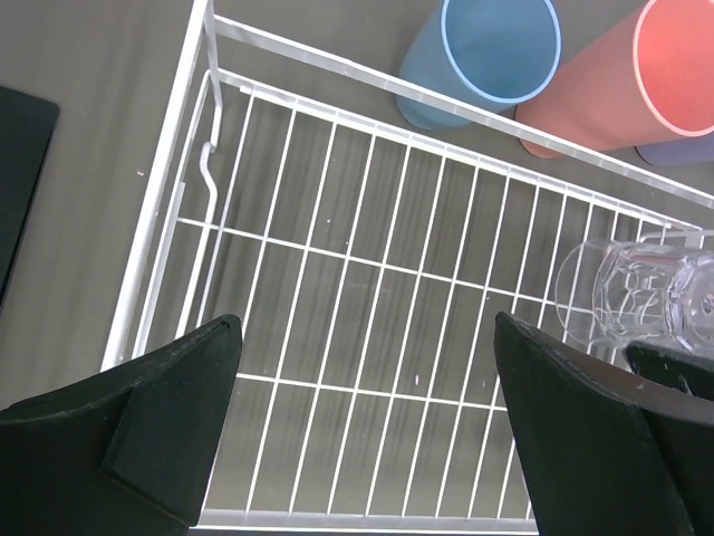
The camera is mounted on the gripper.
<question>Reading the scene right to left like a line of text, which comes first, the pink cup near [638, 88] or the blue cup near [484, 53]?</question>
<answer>The pink cup</answer>
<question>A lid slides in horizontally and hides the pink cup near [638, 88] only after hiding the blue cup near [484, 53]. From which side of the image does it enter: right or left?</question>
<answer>Left</answer>
